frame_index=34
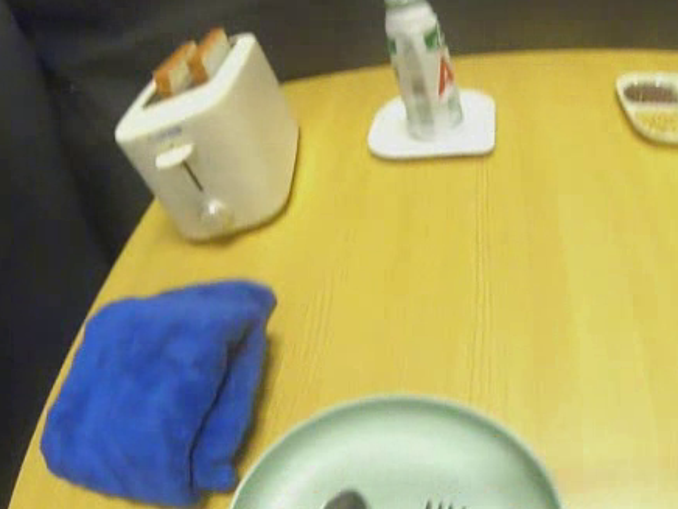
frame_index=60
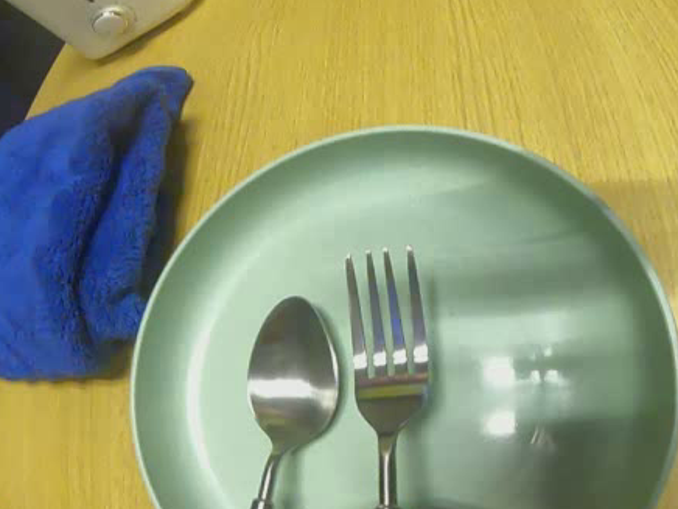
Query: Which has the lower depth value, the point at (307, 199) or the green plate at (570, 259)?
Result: The green plate at (570, 259).
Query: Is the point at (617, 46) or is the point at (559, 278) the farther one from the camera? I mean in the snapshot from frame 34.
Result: The point at (617, 46).
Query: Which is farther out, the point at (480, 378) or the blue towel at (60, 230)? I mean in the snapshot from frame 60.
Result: The blue towel at (60, 230).
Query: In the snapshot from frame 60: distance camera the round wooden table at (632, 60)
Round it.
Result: ~19 centimetres.
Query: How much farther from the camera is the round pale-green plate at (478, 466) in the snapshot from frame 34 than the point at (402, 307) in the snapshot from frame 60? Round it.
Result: 7 centimetres.
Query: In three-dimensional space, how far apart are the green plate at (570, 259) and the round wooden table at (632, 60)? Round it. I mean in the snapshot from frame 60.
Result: ~13 centimetres.
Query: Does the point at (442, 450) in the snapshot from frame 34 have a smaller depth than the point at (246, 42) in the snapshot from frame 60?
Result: Yes.
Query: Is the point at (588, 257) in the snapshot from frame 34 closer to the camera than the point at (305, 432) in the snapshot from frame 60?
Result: No.
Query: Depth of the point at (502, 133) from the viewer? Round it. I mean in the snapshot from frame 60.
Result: ~19 centimetres.
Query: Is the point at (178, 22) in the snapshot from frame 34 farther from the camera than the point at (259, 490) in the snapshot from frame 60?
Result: Yes.
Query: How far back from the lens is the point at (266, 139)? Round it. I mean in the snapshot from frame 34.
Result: ~47 centimetres.
